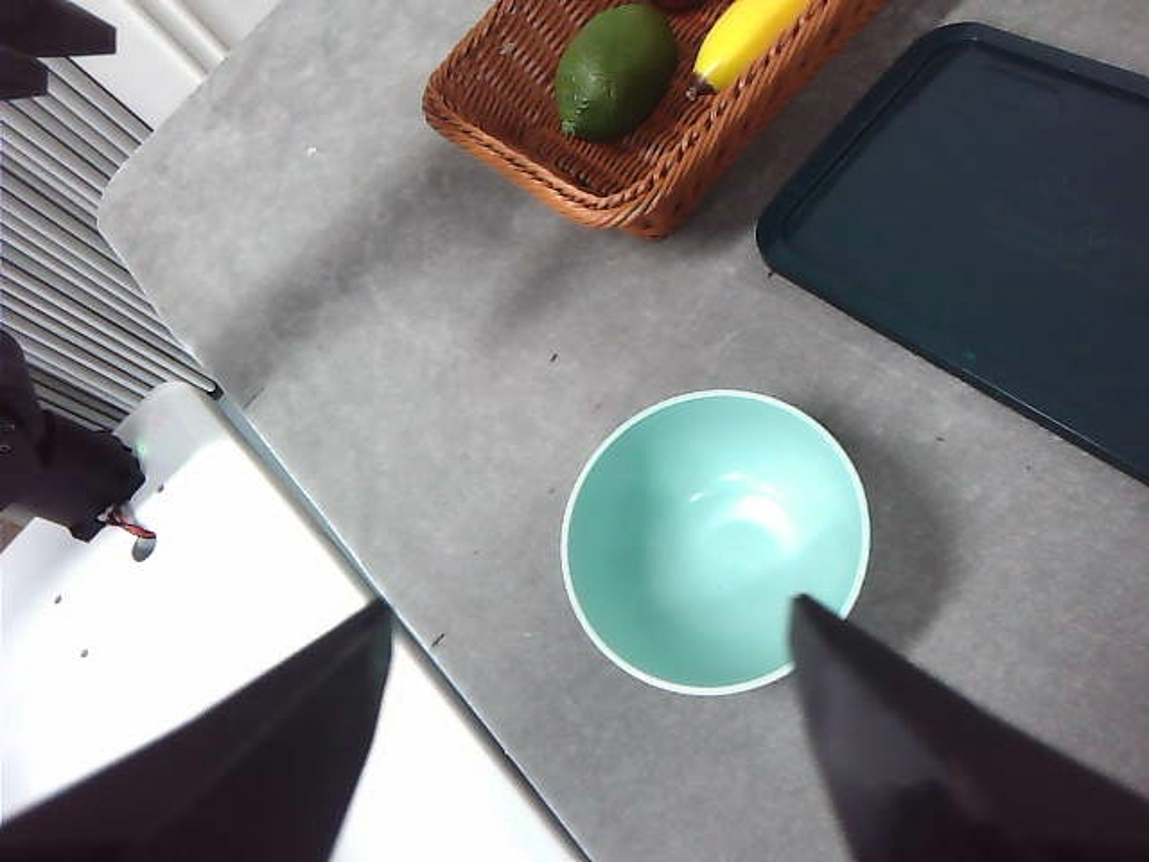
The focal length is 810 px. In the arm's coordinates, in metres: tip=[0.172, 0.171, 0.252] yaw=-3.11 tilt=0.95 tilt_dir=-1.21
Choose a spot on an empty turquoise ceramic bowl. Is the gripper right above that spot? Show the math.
Empty turquoise ceramic bowl: at (715, 541)
Where the gripper would land: (837, 780)
Error right in the picture ≈ -0.037 m
Error up in the picture ≈ 0.097 m
Picture right, in the arm's axes = (cos(yaw), sin(yaw)) = (cos(-3.11), sin(-3.11)) = (-1.000, -0.032)
Picture up, in the arm's axes = (-sin(yaw), cos(yaw)) = (0.032, -1.000)
Move = error right × picture right + error up × picture up = -0.037 × (-1.000, -0.032) + 0.097 × (0.032, -1.000) = (0.040, -0.096) m
Target = tip + move = (0.172, 0.171) + (0.040, -0.096) = (0.212, 0.075) m
Distance to move = √(0.040² + (-0.096)²) = 0.104 m
Lined up (within 0.02 m)? 0.104 ≥ 0.02, so no
